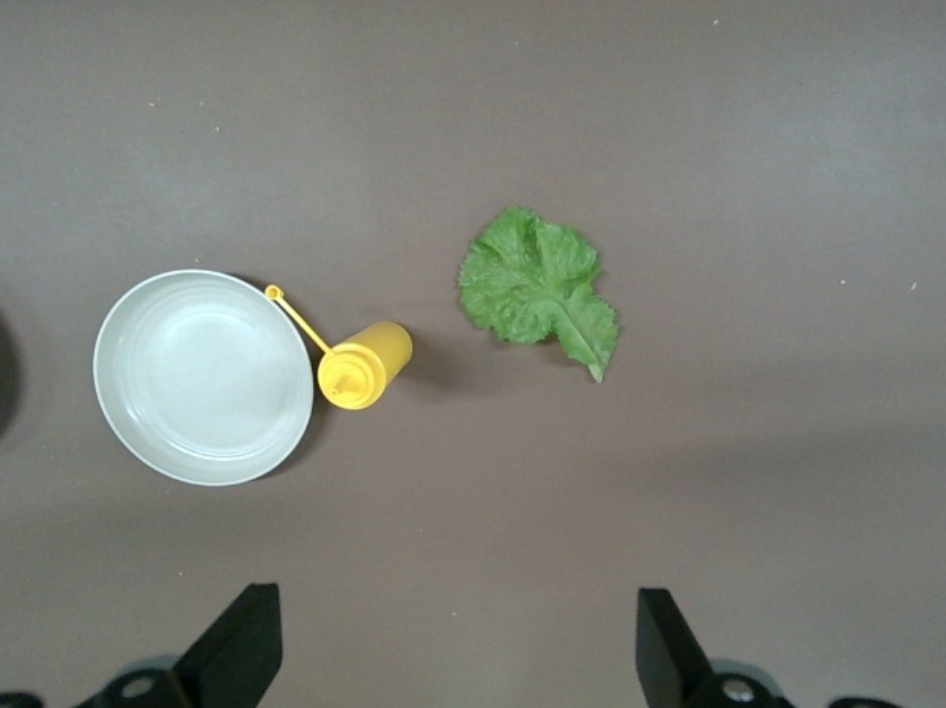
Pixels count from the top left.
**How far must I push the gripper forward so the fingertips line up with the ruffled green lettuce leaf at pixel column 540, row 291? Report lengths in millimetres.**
384 mm

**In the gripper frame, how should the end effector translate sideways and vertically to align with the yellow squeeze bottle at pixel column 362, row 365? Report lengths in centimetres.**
8.2 cm to the left; 4.1 cm up

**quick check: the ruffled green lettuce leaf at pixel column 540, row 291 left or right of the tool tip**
right

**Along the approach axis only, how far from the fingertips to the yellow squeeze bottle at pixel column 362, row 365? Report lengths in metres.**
0.252 m

